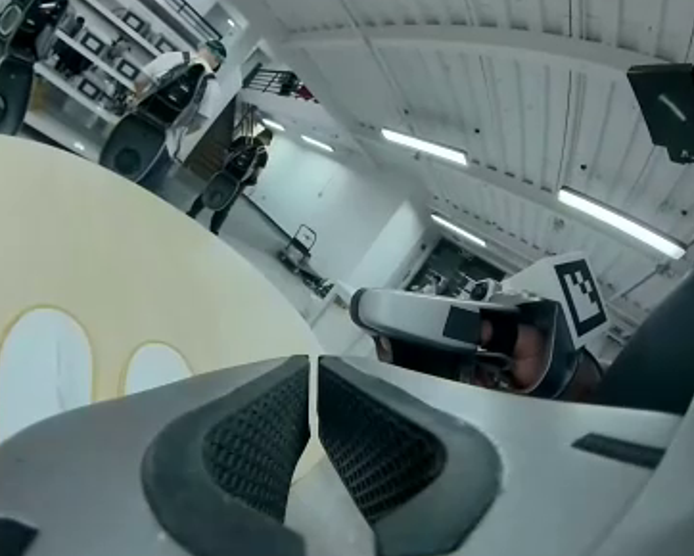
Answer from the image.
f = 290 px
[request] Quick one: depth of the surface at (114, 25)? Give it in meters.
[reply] 1.679m
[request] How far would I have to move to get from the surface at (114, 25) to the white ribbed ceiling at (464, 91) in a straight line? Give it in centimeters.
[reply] 379.2cm
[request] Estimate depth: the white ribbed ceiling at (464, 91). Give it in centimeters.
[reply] 251.9cm
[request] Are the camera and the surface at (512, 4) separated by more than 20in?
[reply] yes
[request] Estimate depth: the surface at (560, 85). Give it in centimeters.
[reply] 173.9cm
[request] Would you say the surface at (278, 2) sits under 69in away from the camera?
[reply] no
